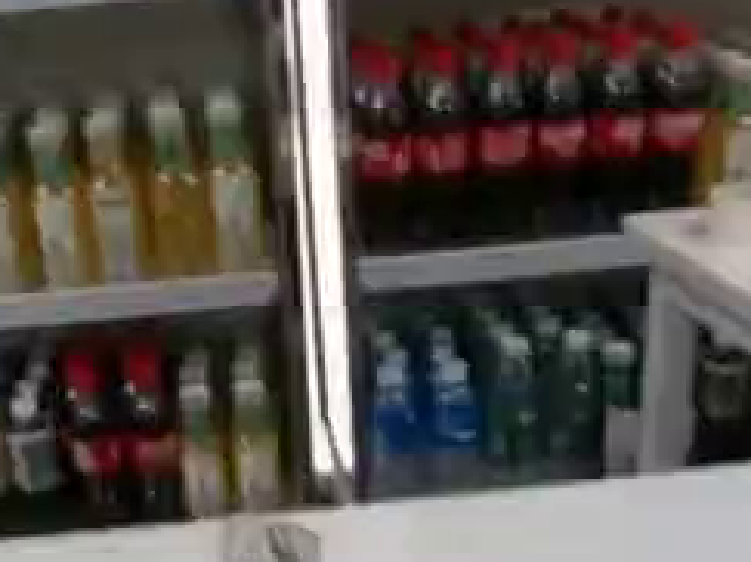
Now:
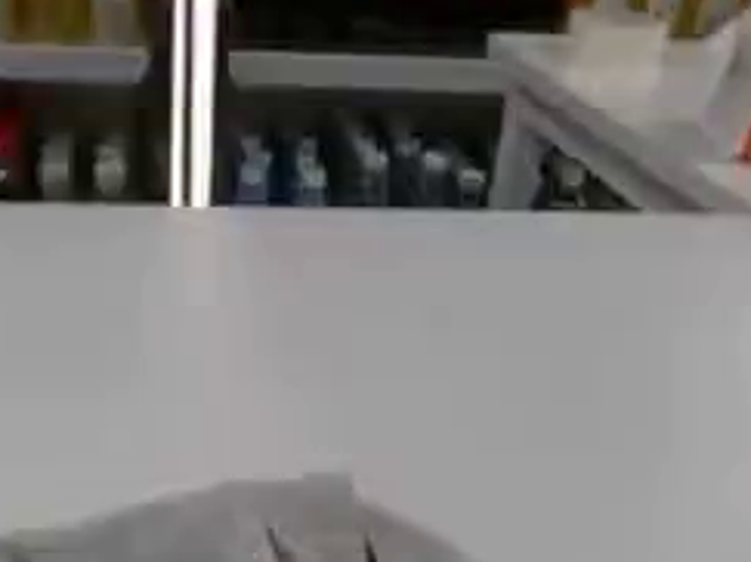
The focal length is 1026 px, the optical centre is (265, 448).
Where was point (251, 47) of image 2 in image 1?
[379, 254]
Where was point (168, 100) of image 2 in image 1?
[301, 320]
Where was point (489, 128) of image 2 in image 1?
[630, 295]
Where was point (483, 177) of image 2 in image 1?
[631, 350]
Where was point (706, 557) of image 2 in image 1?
out of view
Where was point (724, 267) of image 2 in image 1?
out of view
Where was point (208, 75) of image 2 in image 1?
[339, 294]
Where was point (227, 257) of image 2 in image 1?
out of view
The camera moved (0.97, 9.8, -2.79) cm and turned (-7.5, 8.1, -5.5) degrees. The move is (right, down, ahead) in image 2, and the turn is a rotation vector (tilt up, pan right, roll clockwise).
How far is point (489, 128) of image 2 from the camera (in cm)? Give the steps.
Match in image 1: (630, 295)
Lens distortion: small
With the camera's turn undone = (630, 295) rotated by (7.5, -8.1, 5.5) degrees = (500, 192)
Parallax in y = 192 − 128 = 64 px
Pixels from centre = 192 − 448 = -256 px
Depth = (focal length × move down − pixels from centre × move ahead) / parallax = (1026 × 9.8 − (-256) × (-2.79)) / 64 = (10054.8 − 714.24) / 64 = 9340.56 / 64 = 145.9 cm
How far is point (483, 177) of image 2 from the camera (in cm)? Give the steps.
Match in image 1: (631, 350)
Lens distortion: small
With the camera's turn undone = (631, 350) rotated by (7.5, -8.1, 5.5) degrees = (493, 247)
Parallax in y = 247 − 177 = 70 px
Pixels from centre = 247 − 448 = -201 px
Depth = (focal length × move down − pixels from centre × move ahead) / parallax = (1026 × 9.8 − (-201) × (-2.79)) / 70 = (10054.8 − 560.79) / 70 = 9494.01 / 70 = 135.6 cm
